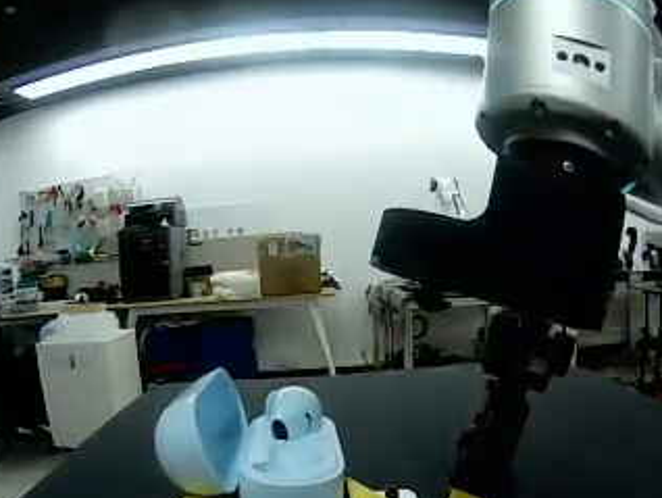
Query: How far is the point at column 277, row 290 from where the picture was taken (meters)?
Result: Roughly 2.489 meters from the viewpoint.
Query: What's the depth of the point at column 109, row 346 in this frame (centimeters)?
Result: The point at column 109, row 346 sits about 191.8 centimeters away.
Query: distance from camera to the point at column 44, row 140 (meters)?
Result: That's 3.123 meters.
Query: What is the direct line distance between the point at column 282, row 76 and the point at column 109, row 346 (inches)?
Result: Approximately 91.8 inches.
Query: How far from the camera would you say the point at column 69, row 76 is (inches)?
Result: 104.5 inches.
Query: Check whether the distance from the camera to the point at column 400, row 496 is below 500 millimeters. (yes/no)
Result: yes
